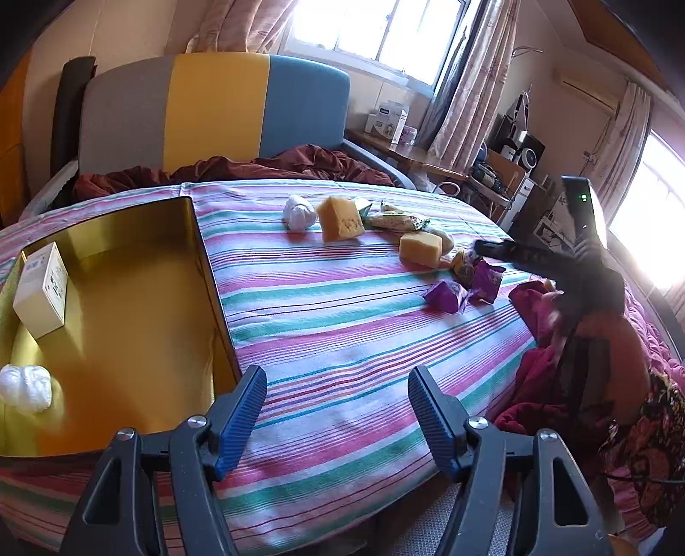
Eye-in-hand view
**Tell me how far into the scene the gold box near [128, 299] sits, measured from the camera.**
20.5 centimetres or so.

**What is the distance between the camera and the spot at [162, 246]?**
Roughly 26.8 centimetres from the viewpoint.

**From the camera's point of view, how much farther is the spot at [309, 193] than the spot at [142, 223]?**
My estimate is 23.2 centimetres.

